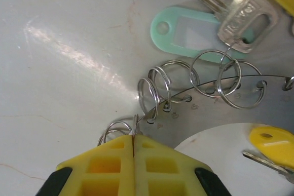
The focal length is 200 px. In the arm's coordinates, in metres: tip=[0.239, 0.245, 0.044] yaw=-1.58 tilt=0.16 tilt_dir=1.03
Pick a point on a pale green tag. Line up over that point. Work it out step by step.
Pale green tag: at (187, 34)
Where the gripper would land: (140, 112)
Offset right in the picture: about 0.024 m
Offset up in the picture: about 0.048 m
Picture right, in the arm's axes = (cos(yaw), sin(yaw)) = (cos(-1.58), sin(-1.58)) = (-0.009, -1.000)
Picture up, in the arm's axes = (-sin(yaw), cos(yaw)) = (1.000, -0.009)
Move = offset right * picture right + offset up * picture up = 0.024 * (-0.009, -1.000) + 0.048 * (1.000, -0.009) = (0.048, -0.024) m
New position = tip + move = (0.239, 0.245) + (0.048, -0.024) = (0.287, 0.221) m
Distance to move = sqrt(0.048^2 + (-0.024)^2) = 0.054 m
Lined up already (within 0.02 m)? 0.054 >= 0.02, so no
